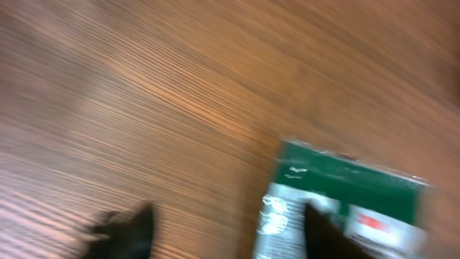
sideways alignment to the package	12 centimetres right
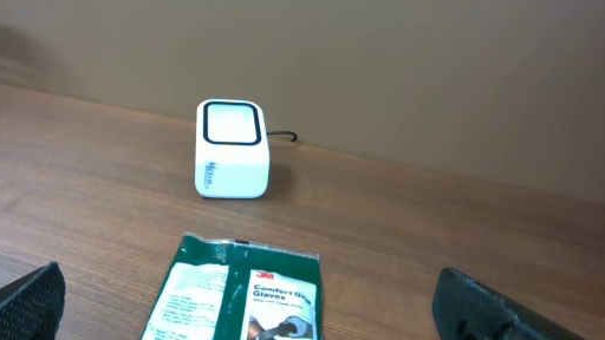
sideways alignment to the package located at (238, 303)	1 centimetre left
